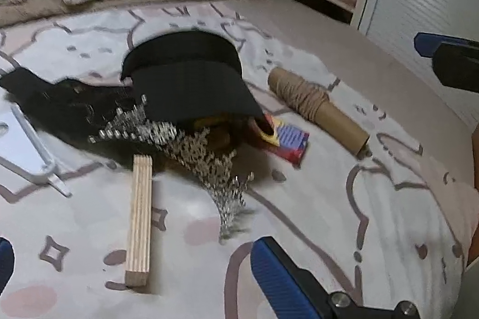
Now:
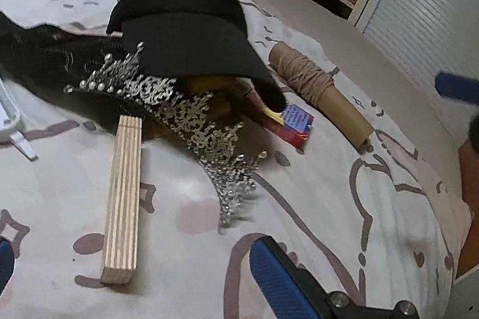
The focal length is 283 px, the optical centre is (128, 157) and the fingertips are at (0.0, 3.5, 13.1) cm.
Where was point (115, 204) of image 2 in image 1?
[132, 224]
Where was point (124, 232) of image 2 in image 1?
[139, 245]
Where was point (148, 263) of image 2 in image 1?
[162, 269]
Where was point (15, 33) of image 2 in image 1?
[43, 90]
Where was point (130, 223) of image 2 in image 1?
[144, 238]
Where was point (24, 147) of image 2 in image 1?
[60, 187]
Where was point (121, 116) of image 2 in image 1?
[134, 155]
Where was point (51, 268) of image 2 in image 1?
[86, 277]
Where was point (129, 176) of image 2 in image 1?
[143, 202]
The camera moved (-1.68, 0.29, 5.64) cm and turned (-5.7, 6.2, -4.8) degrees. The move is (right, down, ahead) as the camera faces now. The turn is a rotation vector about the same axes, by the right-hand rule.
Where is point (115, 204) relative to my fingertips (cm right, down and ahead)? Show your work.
Match in image 1: (132, 224)
Lens distortion: small
Without the rotation = (132, 224) rotated by (5.7, -6.2, 4.8) degrees = (97, 194)
Shift in x = 97 − 115 = -18 px
Pixels from centre = 97 − 128 = -31 px
Depth = (focal length × move right − pixels from centre × move ahead) ÷ shift = (283 × (-1.68) − (-31) × 5.64) ÷ (-18) = (-475.44 − (-174.84)) ÷ (-18) = -300.6 ÷ (-18) = 16.7 cm
Right of the camera = (x − centre x) × depth ÷ focal length = (115 − 128) × 16.7 ÷ 283 = -0.8 cm
Down from the camera = (y − centre y) × depth ÷ focal length = (204 − 157) × 16.7 ÷ 283 = 2.8 cm
From the fingertips = (right, down, depth) − fingertips = (-0.8, 2.8, 16.7) − (0.0, 3.5, 13.1) = (-0.8, -0.7, 3.6) cm
Would closing now pinch that exact spot? no
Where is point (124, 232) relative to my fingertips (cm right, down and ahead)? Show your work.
Match in image 1: (139, 245)
Lens distortion: small
Without the rotation = (139, 245) rotated by (5.7, -6.2, 4.8) degrees = (102, 214)
Shift in x = 102 − 124 = -22 px
Pixels from centre = 102 − 128 = -26 px
Depth = (focal length × move right − pixels from centre × move ahead) ÷ shift = (283 × (-1.68) − (-26) × 5.64) ÷ (-22) = (-475.44 − (-146.64)) ÷ (-22) = -328.8 ÷ (-22) = 14.9 cm
Right of the camera = (x − centre x) × depth ÷ focal length = (124 − 128) × 14.9 ÷ 283 = -0.2 cm
Down from the camera = (y − centre y) × depth ÷ focal length = (232 − 157) × 14.9 ÷ 283 = 3.9 cm
From the fingertips = (right, down, depth) − fingertips = (-0.2, 3.9, 14.9) − (0.0, 3.5, 13.1) = (-0.2, 0.4, 1.8) cm
Would closing now pinch that exact spot? no
